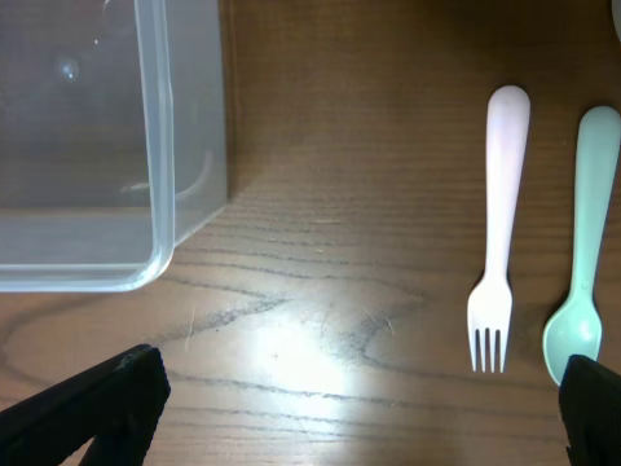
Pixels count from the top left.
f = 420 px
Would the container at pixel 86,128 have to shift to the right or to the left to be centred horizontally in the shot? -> right
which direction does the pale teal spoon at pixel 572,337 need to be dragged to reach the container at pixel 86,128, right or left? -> left
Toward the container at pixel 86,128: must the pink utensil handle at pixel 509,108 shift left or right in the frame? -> left
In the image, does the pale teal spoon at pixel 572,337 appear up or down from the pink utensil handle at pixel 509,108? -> down
